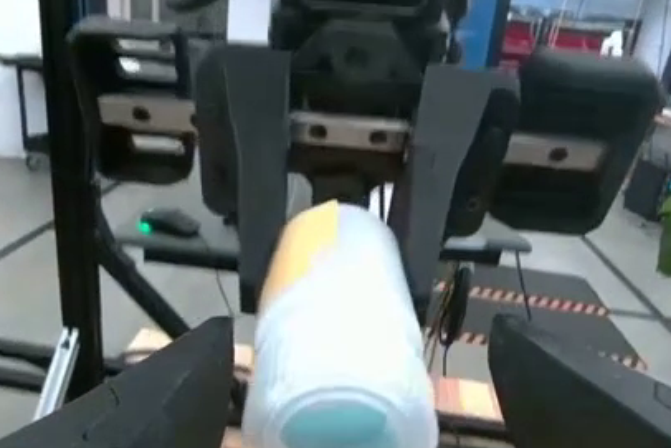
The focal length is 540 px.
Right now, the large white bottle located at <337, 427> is 1.2in from the gripper tips.
